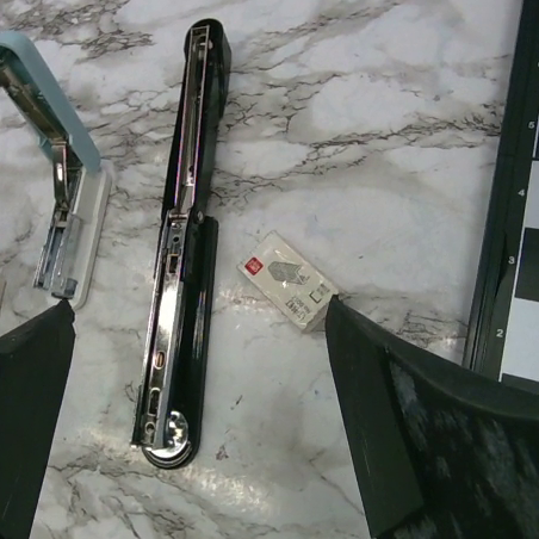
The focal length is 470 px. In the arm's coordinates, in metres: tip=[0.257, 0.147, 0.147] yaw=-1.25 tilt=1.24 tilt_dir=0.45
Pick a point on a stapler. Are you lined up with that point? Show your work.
Stapler: pixel (178, 240)
Spot straight below the gripper: (288, 362)
Offset right in the picture ≈ -0.056 m
Offset up in the picture ≈ 0.071 m
Picture right, in the arm's axes = (cos(yaw), sin(yaw)) = (cos(-1.25), sin(-1.25)) = (0.315, -0.949)
Picture up, in the arm's axes = (-sin(yaw), cos(yaw)) = (0.949, 0.315)
Move = offset right × picture right + offset up × picture up = -0.056 × (0.315, -0.949) + 0.071 × (0.949, 0.315) = (0.050, 0.076) m
New position = tip + move = (0.257, 0.147) + (0.050, 0.076) = (0.307, 0.223) m
Length of the move = √(0.050² + 0.076²) = 0.091 m
Lined up (within 0.02 m)? 0.091 ≥ 0.02, so no
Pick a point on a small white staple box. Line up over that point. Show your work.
Small white staple box: pixel (286, 278)
Spot straight below the gripper: (288, 362)
Offset right in the picture ≈ 0.006 m
Offset up in the picture ≈ 0.043 m
Picture right, in the arm's axes = (cos(yaw), sin(yaw)) = (cos(-1.25), sin(-1.25)) = (0.315, -0.949)
Picture up, in the arm's axes = (-sin(yaw), cos(yaw)) = (0.949, 0.315)
Move = offset right × picture right + offset up × picture up = 0.006 × (0.315, -0.949) + 0.043 × (0.949, 0.315) = (0.043, 0.008) m
New position = tip + move = (0.257, 0.147) + (0.043, 0.008) = (0.300, 0.155) m
Length of the move = √(0.043² + 0.008²) = 0.044 m
Lined up to begin with (within 0.02 m)? 0.044 ≥ 0.02, so no
